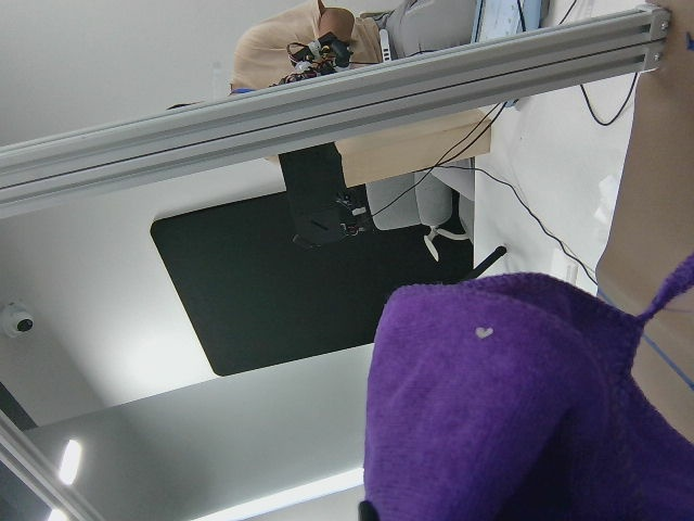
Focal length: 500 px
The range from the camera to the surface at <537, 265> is 1.23 m.
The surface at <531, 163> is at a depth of 1.13 m.
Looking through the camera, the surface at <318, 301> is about 3.03 m away.
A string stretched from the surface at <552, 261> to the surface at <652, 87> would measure 0.61 m.
